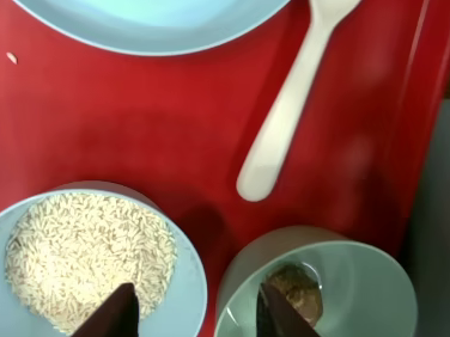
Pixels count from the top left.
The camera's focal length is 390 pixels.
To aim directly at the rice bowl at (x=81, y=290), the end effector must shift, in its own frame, down.
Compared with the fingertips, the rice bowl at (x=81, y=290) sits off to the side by 6.8 centimeters to the left.
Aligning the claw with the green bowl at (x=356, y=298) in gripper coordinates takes 10.4 centimeters to the right and 12.0 centimeters down.
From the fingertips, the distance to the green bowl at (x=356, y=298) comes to 20.0 centimeters.
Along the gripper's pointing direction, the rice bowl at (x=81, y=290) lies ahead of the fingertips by 9.8 centimeters.
